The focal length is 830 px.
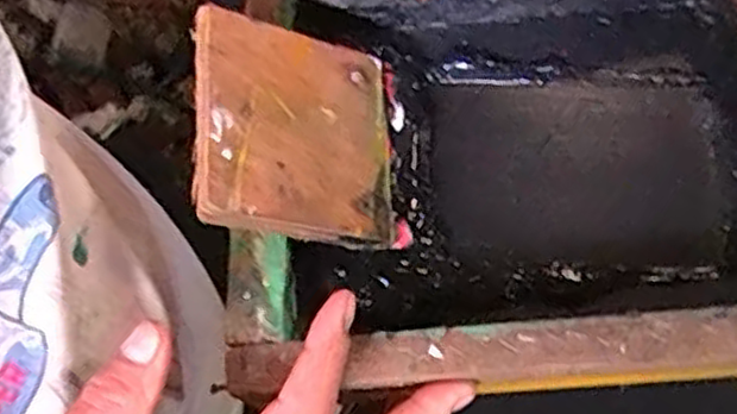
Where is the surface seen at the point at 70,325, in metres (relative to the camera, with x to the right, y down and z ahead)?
(-0.120, 0.049, 0.355)

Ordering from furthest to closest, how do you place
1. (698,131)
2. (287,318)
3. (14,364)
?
(698,131)
(287,318)
(14,364)

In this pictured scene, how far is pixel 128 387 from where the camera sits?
30.5cm

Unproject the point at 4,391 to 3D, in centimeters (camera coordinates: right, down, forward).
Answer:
(-13.7, 7.1, 33.2)

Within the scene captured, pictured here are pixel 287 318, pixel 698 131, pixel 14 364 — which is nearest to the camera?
pixel 14 364

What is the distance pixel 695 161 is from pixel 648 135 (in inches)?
1.13

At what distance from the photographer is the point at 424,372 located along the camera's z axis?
34.6 centimetres

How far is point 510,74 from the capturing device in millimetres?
438

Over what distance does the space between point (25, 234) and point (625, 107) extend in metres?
0.29

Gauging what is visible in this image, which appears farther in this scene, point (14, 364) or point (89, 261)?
point (89, 261)

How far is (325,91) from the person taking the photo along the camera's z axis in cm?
40.2

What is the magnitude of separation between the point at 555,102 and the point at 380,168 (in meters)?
0.10

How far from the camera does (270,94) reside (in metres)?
0.39

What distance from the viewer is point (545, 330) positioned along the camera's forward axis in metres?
0.34

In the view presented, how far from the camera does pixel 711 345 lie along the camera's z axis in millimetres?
326

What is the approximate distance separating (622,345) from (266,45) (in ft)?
0.69

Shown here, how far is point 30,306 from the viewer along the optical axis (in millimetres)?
342

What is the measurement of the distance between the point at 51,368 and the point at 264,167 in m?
0.12

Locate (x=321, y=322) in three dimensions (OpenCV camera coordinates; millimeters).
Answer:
(-17, 44, 316)

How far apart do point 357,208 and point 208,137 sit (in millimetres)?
73

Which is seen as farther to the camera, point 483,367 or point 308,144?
point 308,144

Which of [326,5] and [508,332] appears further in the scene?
[326,5]

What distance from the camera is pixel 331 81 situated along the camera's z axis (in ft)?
1.33
